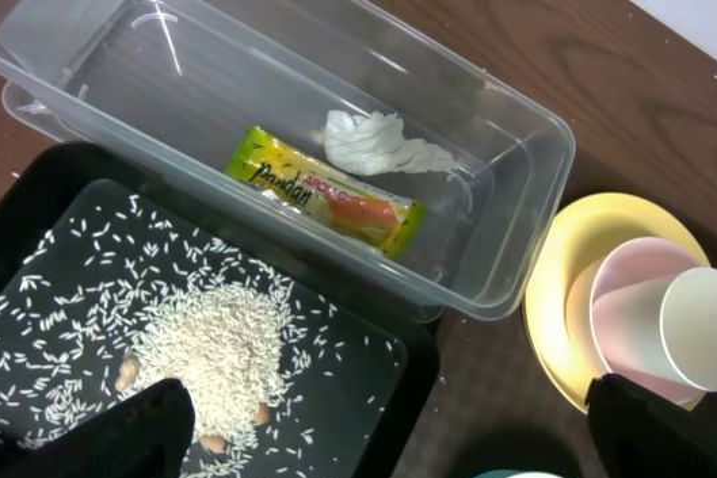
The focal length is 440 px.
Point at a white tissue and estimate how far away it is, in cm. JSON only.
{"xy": [366, 146], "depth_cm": 30.3}
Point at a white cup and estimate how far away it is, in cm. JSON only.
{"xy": [677, 320], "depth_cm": 27.2}
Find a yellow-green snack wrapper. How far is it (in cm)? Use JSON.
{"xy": [373, 215], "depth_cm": 31.0}
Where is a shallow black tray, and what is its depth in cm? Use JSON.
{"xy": [77, 163], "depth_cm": 27.4}
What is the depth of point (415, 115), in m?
0.330
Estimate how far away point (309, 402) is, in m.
0.294
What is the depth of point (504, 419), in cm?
32.5
